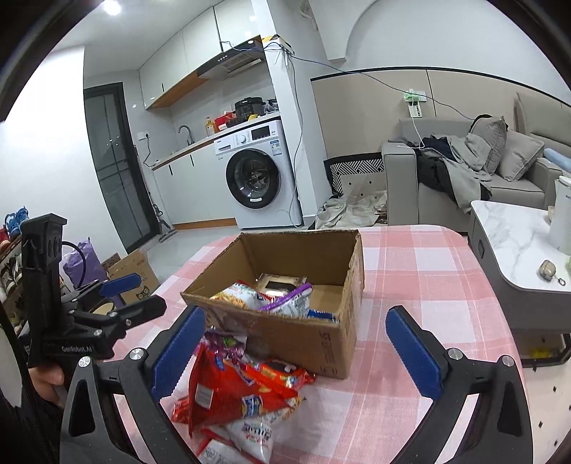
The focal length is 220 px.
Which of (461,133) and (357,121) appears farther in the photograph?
(357,121)

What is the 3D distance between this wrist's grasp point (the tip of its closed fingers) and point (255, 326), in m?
0.122

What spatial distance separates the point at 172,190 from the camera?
242.7cm

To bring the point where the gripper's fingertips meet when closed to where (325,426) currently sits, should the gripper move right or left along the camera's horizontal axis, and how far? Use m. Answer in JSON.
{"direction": "right", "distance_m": 0.032}

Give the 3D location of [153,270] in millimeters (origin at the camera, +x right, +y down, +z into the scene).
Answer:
(-1461, 232, 1912)

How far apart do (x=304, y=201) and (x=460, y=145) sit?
4.529ft

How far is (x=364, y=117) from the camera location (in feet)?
5.668

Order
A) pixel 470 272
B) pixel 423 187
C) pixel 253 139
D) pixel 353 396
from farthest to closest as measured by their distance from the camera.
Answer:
pixel 253 139 > pixel 423 187 > pixel 470 272 > pixel 353 396

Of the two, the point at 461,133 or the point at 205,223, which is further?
the point at 205,223

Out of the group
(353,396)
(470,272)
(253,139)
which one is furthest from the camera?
(253,139)

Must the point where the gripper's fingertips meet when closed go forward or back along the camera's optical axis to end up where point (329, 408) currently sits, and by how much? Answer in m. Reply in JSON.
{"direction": "forward", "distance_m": 0.071}

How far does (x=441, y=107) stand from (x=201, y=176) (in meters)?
2.532

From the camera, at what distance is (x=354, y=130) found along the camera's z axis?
1.835 meters

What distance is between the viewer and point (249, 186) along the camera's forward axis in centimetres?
195.6

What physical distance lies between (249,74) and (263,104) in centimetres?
53.0

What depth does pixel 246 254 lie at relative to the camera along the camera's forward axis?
398mm

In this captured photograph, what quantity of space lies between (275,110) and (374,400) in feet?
7.023

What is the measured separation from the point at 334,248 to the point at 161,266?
2.165m

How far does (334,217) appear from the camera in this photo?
185.4 cm

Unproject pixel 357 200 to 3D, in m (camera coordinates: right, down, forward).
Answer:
(0.613, -0.464, 2.094)

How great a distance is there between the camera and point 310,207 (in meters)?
1.900

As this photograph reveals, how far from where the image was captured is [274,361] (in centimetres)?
24.5

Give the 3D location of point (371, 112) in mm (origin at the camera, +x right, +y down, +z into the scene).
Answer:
(704, -1257, 1678)

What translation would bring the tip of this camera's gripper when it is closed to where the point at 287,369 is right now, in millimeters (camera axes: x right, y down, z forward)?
(-11, 103, 94)

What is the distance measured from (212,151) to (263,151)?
0.619 m

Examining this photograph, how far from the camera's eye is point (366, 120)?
1.737 meters
